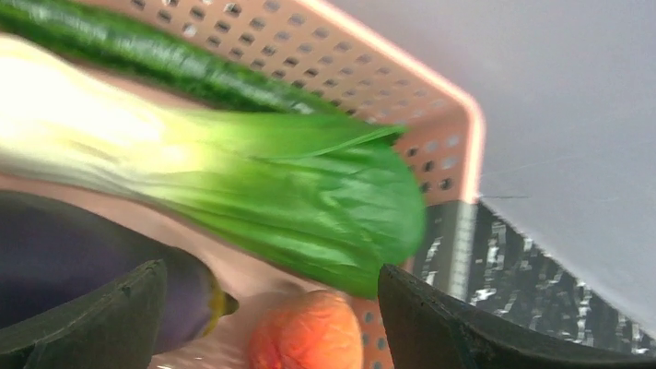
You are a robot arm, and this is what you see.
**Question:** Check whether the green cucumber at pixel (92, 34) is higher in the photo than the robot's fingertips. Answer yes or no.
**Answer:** Yes.

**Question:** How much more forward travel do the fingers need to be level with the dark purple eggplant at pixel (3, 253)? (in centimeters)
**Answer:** 1.0 cm.

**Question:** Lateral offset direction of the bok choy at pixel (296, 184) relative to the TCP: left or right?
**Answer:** Right.

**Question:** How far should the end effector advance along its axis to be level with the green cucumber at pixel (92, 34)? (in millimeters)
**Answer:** 137 mm.

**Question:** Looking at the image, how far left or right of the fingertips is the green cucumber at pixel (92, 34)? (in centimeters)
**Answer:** Left: 9.9 cm.

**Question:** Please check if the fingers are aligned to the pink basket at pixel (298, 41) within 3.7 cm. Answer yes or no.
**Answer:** Yes.

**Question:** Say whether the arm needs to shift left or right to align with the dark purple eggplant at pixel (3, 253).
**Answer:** Left.

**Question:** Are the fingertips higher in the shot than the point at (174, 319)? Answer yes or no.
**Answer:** Yes.

